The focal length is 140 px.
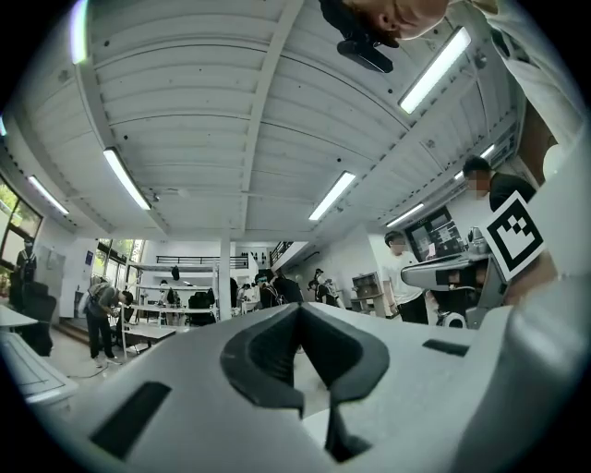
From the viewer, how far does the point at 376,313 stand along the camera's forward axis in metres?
2.981

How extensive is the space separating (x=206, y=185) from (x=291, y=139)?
152.3 cm

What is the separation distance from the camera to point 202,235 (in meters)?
3.095

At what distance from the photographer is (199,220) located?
9.297ft

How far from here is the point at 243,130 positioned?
1.349 metres

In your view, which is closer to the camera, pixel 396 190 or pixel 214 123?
pixel 214 123

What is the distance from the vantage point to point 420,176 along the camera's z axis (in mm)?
2460

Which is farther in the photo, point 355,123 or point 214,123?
point 355,123

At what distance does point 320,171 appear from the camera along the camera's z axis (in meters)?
2.164

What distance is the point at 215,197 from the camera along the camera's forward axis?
230.1cm

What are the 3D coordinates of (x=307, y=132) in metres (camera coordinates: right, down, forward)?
(0.125, -1.290, 1.515)

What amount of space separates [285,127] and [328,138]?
58.7 cm

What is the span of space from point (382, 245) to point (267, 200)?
361.3cm

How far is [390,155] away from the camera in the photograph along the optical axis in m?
1.856

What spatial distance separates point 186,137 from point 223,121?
516 millimetres

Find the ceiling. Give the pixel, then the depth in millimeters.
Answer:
[231, 111], 1109 millimeters

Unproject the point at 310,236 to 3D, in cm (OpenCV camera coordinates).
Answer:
(42.5, 4.7, 429.6)

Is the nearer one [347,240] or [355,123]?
[355,123]
